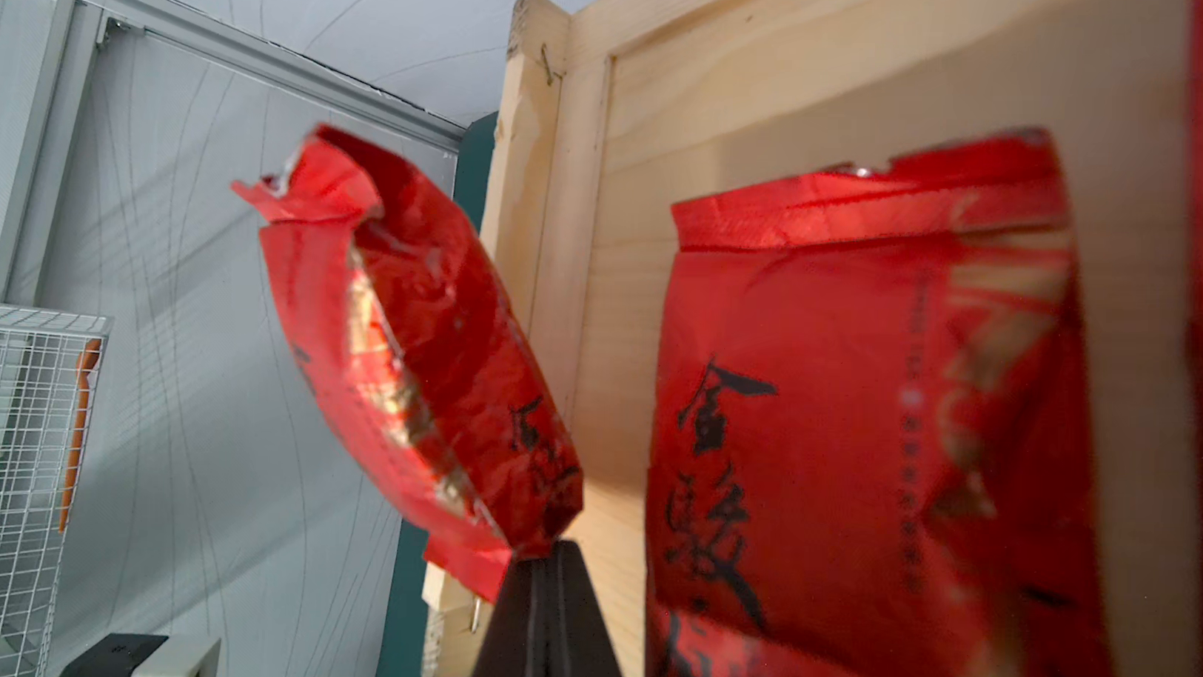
real length of the red foil tea bag near (409,344) = 6.7 centimetres
true width of the red foil tea bag near (409,344) = 3.4 centimetres
the red foil tea bag near (409,344) distance from lens = 7.1 centimetres
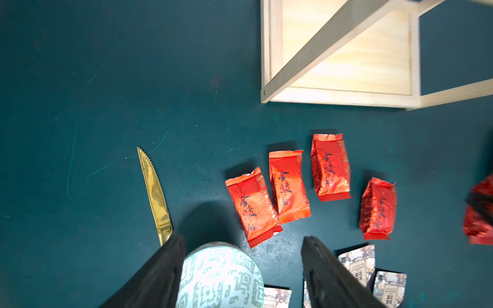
real length of the packet near (291,204) = 10.1 centimetres
true width of the packet near (291,204) = 4.9 centimetres
the gold serrated knife near (153,185) distance from lens = 23.7 centimetres
